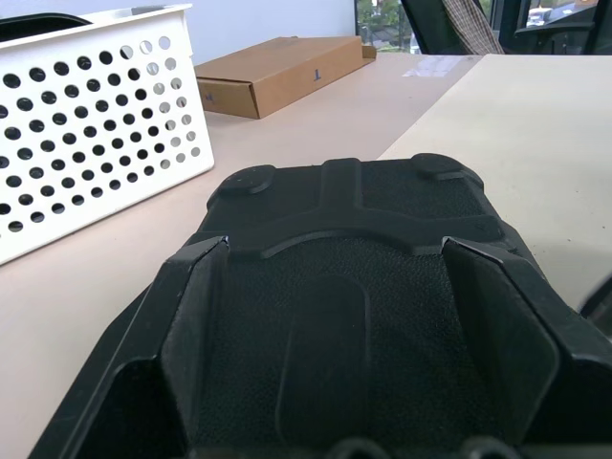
> what is distance of the surface at (452, 139) to the camera
(in cm) Reply in plain English.
The distance between the camera and the surface at (452, 139) comes out to 31.4 centimeters.
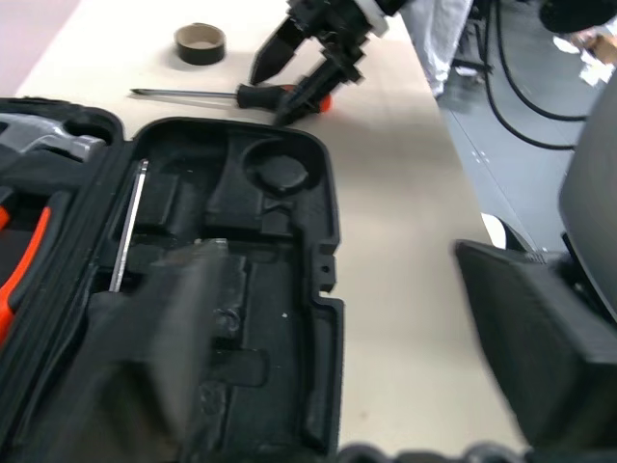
> what is distance of the surface at (85, 263) to the camera
(in cm) Reply in plain English.
The distance between the camera and the surface at (85, 263) comes out to 19.9 centimeters.
